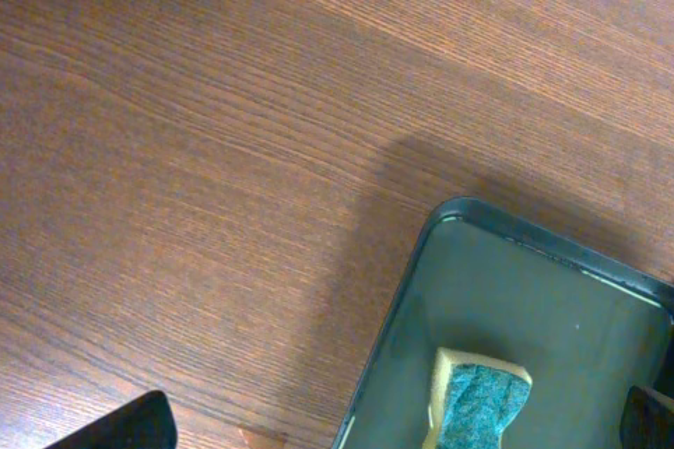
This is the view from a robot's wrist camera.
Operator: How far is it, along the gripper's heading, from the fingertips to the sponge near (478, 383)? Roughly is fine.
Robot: ~5in
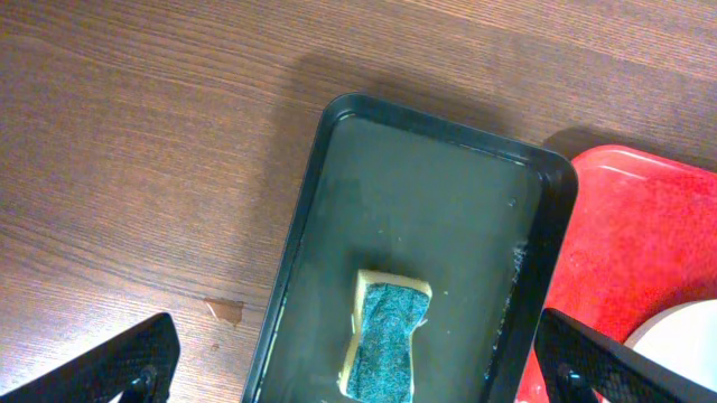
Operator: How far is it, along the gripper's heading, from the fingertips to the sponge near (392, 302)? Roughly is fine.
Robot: ~5in
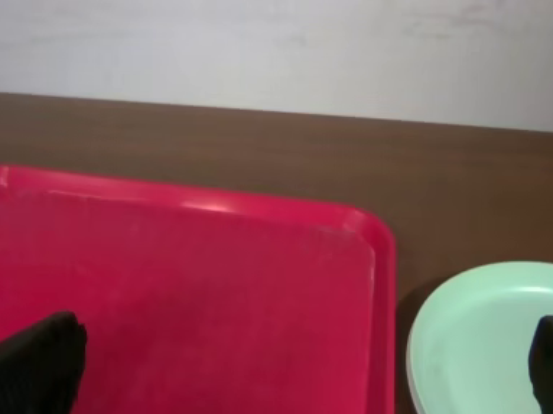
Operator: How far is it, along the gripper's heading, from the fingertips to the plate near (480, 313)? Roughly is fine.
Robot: ~7in
